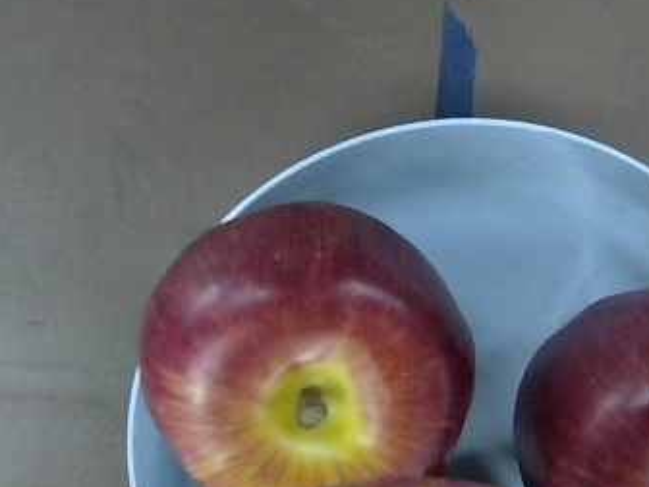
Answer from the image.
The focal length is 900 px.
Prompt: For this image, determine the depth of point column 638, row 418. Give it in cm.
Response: 19.1 centimeters

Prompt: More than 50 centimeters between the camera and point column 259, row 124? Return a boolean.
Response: false

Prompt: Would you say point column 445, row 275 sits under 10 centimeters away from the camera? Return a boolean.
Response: false

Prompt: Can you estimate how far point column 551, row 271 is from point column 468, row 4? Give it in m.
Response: 0.076 meters

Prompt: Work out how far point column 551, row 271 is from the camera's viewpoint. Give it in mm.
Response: 246 millimeters

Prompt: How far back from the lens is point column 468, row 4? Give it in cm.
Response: 24.3 centimeters

